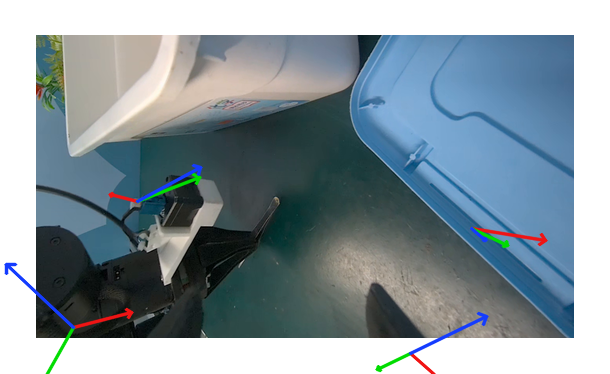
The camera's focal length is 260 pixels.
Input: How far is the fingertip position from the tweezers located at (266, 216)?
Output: Around 8.7 in to the tweezers located at (266, 216).
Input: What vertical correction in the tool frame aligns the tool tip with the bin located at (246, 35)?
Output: I'd say 3.0 in up.
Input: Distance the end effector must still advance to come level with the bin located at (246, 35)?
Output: About 3.0 in.
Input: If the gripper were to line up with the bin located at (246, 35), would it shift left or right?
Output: Left for the bin located at (246, 35).
